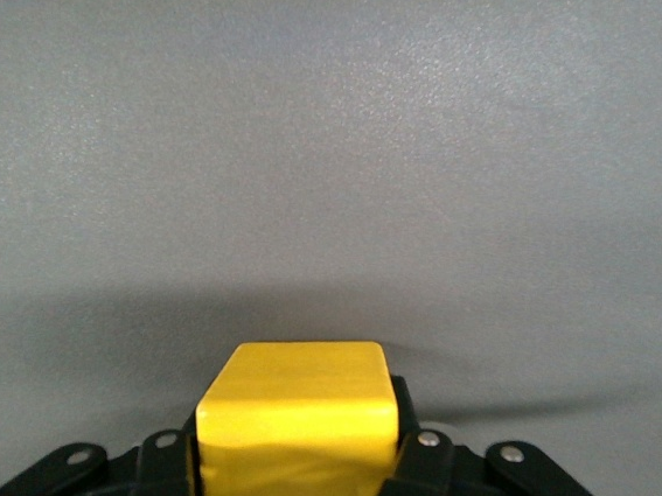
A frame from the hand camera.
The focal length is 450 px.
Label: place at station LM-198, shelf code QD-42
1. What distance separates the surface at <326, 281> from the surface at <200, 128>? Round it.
6 cm
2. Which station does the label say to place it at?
The label says station LM-198.
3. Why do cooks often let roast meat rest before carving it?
Resting helps the meat hold on to more of its juices when it is cut.
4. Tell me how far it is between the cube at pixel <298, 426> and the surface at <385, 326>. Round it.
6 cm
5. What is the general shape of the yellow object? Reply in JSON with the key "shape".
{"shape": "block with rounded edges"}
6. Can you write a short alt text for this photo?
A glossy yellow block between black gripper parts in front of a plain grey surface.
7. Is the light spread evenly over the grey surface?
No, there are brighter patches near the top and soft shadows lower down.
